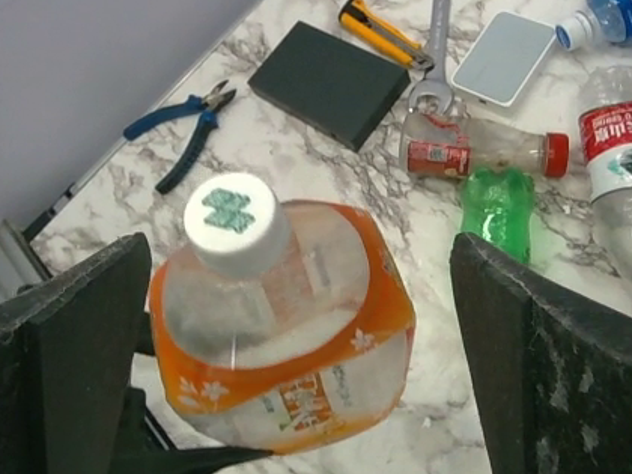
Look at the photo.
Counting only the direction the gripper points, the orange juice bottle at <283, 318> is ahead of the jaw tips by 0.009 metres.
In the pointing direction, the distance still to close between the jaws and the green bottle at <494, 197> is 0.216 metres.
For alignment with the green bottle at <494, 197>, the direction of travel is right.
The lateral move that lines the hand up with the orange juice bottle at <283, 318> is 0.007 metres to the left.
